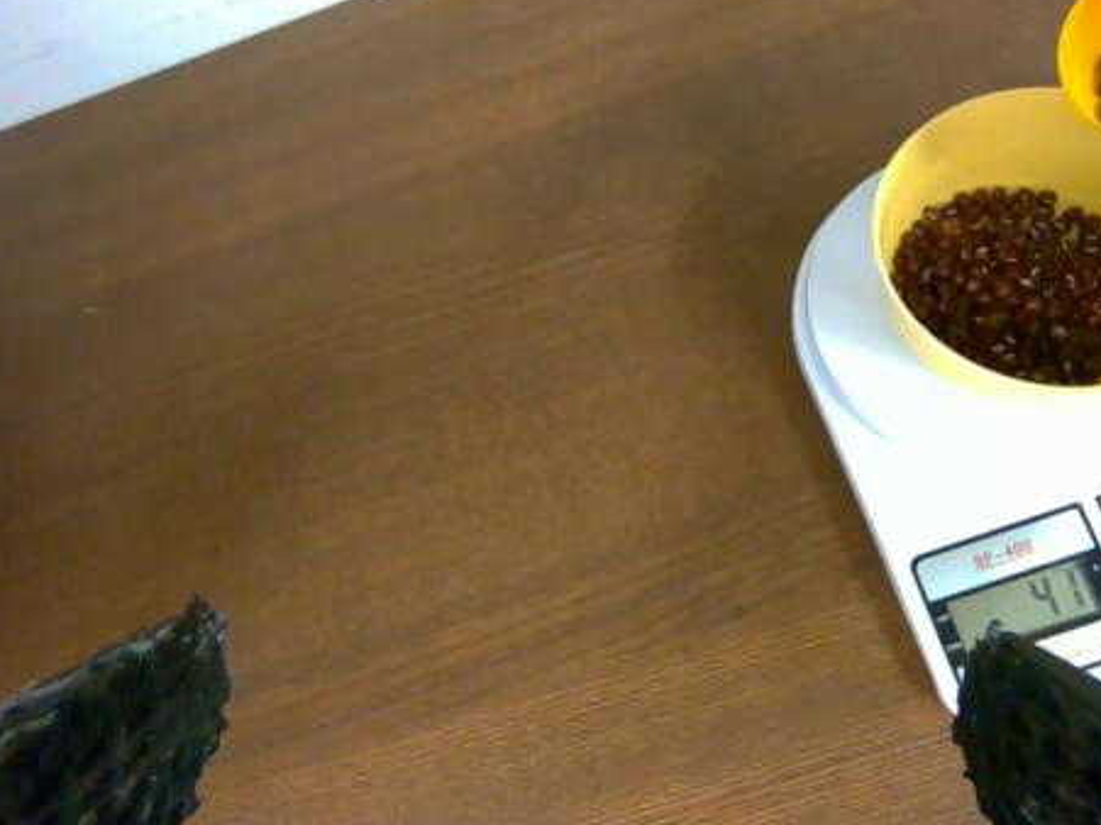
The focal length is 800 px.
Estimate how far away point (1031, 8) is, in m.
0.408
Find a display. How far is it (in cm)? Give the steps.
Position in the image: (1041, 601)
Edge pixels: (955, 629), (1089, 584)
Size in pixels = √((1089 - 955)² + (629 - 584)²) = 141 px
True size ≈ 5.2 cm
Depth = focal length × true size / size in pixels = 800 × 5.2 / 141 = 29.5 cm
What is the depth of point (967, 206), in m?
0.320
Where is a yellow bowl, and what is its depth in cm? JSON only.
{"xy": [1009, 140], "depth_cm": 30.6}
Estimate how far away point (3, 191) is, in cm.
48.9
